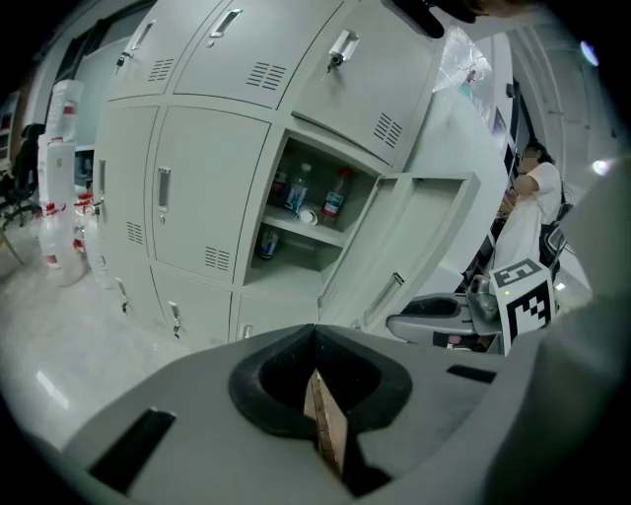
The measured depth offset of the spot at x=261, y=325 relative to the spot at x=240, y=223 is 171 millimetres.
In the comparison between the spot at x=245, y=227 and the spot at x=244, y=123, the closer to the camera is the spot at x=244, y=123.
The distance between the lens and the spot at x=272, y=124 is 237 millimetres.
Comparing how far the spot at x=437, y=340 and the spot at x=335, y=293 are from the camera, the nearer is the spot at x=437, y=340.
